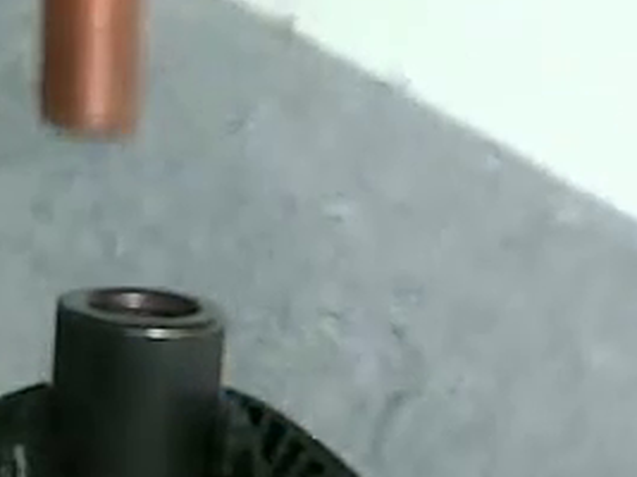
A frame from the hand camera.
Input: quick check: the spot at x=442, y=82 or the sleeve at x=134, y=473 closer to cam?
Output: sleeve at x=134, y=473
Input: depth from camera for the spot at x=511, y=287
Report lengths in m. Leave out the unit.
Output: 0.392
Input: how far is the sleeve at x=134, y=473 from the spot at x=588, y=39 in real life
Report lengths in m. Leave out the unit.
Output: 0.372
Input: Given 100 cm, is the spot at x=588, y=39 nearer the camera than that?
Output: Yep
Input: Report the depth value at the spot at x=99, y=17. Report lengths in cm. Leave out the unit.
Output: 10.1
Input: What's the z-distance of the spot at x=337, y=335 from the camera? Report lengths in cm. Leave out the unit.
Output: 33.7
